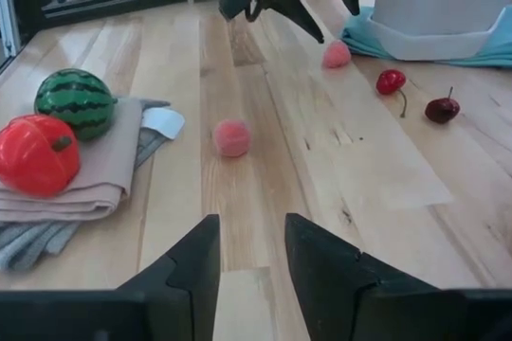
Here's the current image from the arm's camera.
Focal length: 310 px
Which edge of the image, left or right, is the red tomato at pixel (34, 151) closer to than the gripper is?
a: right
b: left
b
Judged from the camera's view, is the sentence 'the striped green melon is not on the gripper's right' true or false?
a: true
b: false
a
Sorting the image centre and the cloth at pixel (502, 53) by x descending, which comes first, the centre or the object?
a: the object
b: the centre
a
